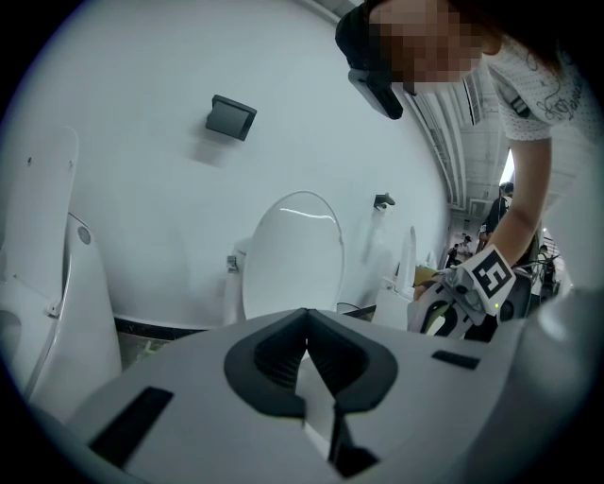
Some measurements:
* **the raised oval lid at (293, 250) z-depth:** 41.1cm
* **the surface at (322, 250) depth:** 47.2cm
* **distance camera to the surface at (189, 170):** 42.6cm
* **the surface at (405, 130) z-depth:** 111.5cm
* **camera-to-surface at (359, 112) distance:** 75.8cm
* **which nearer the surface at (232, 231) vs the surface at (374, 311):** the surface at (232, 231)
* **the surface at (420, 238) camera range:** 182.8cm
